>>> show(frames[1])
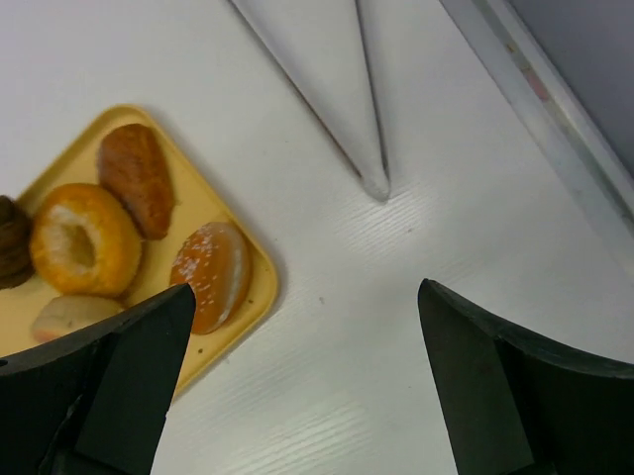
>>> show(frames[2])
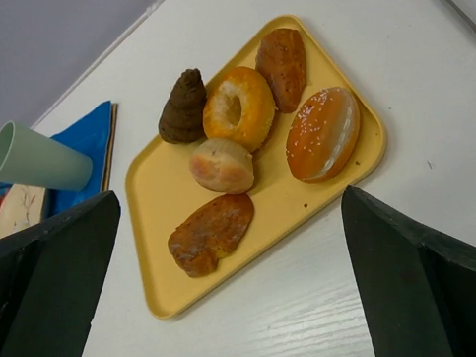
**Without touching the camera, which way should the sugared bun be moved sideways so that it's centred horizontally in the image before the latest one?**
Right

